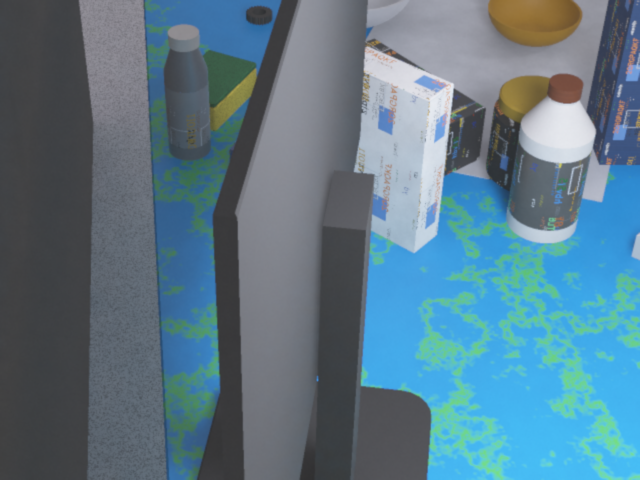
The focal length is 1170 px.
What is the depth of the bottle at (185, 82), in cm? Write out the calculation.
Real size ≈ 14.1 cm
Opposite edges: (182, 25), (190, 160)
Size in pixels = √((190 - 182)² + (160 - 25)²) = 135 px
Depth = focal length · real size / size in pixels = 1170 · 14.1 / 135 = 122.2 cm
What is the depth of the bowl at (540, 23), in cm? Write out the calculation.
Real size ≈ 10.1 cm
Opposite edges: (492, 23), (579, 23)
Size in pixels = 579 - 492 = 87 px
Depth = focal length · real size / size in pixels = 1170 · 10.1 / 87 = 135.8 cm
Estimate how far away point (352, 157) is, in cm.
90.8
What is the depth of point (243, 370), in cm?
41.2
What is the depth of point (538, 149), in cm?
104.9
